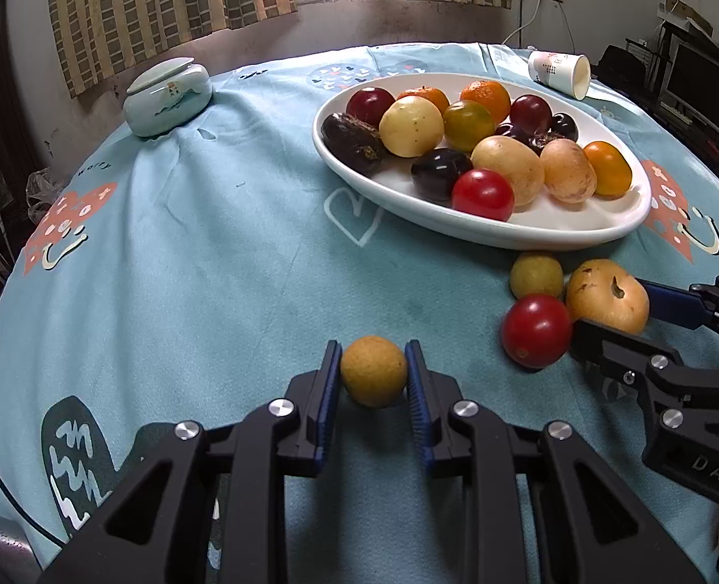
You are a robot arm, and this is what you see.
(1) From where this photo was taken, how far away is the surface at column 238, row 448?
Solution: Approximately 6.4 centimeters.
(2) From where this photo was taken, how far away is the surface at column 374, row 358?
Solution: Approximately 10.7 centimeters.
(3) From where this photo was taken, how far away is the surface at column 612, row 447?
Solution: Approximately 9.0 centimeters.
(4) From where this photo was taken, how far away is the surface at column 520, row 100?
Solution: Approximately 20.7 centimeters.
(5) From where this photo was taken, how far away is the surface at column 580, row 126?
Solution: Approximately 20.9 centimeters.
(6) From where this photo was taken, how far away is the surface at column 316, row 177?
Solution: Approximately 20.7 centimeters.
